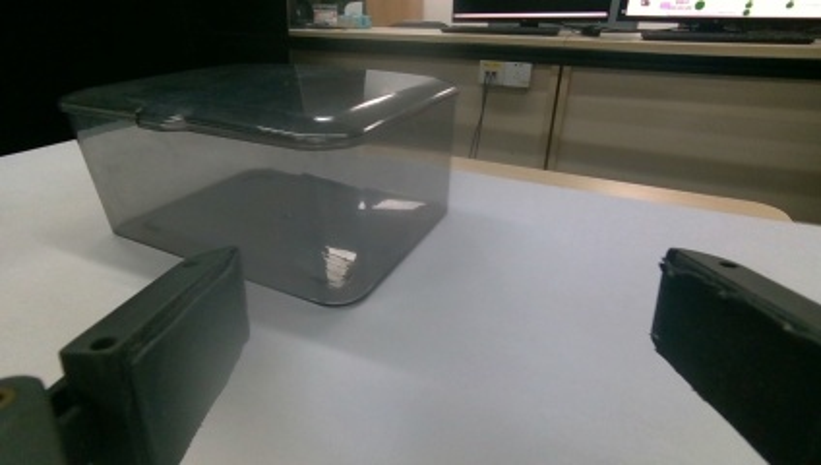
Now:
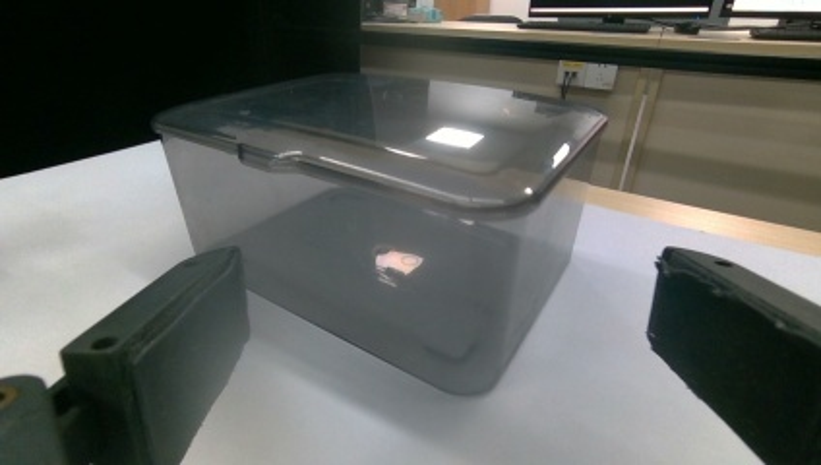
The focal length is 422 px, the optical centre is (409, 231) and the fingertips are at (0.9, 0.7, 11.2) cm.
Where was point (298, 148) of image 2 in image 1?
[185, 112]
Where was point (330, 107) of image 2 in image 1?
[220, 84]
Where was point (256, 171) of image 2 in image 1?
[151, 132]
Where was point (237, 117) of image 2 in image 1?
[138, 95]
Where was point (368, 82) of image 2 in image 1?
[265, 69]
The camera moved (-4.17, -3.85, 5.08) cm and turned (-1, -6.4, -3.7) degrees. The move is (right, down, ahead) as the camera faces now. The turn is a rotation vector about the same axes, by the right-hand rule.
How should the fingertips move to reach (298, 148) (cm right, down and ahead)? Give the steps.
In image 1: (185, 112)
Lens distortion: small
With the camera's turn undone = (185, 112) rotated by (1, 6.4, 3.7) degrees = (249, 98)
Parallax in y = 98 - 148 = -50 px
Pixels from centre = 98 - 231 = -133 px
Depth = (focal length * move down - pixels from centre * move ahead) / parallax = (422 * (-3.85) - (-133) * 5.08) / (-50) = (-1624.7 - (-675.64)) / (-50) = -949.06 / (-50) = 19.0 cm
Right of the camera = (x - centre x) * depth / focal length = (298 - 409) * 19.0 / 422 = -5.0 cm
Down from the camera = (y - centre y) * depth / focal length = (148 - 231) * 19.0 / 422 = -3.7 cm
Offset = (right, down, depth) - fingertips = (-5.0, -3.7, 19.0) - (0.9, 0.7, 11.2) = (-5.9, -4.4, 7.8) cm
Between the fingers? no
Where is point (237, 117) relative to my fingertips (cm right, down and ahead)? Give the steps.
In image 1: (138, 95)
Lens distortion: small
With the camera's turn undone = (138, 95) rotated by (1, 6.4, 3.7) degrees = (208, 80)
Parallax in y = 80 - 117 = -37 px
Pixels from centre = 80 - 231 = -151 px
Depth = (focal length * move down - pixels from centre * move ahead) / parallax = (422 * (-3.85) - (-151) * 5.08) / (-37) = (-1624.7 - (-767.08)) / (-37) = -857.62 / (-37) = 23.2 cm
Right of the camera = (x - centre x) * depth / focal length = (237 - 409) * 23.2 / 422 = -9.5 cm
Down from the camera = (y - centre y) * depth / focal length = (117 - 231) * 23.2 / 422 = -6.3 cm
Offset = (right, down, depth) - fingertips = (-9.5, -6.3, 23.2) - (0.9, 0.7, 11.2) = (-10.4, -7.0, 12.0) cm
Between the fingers? no
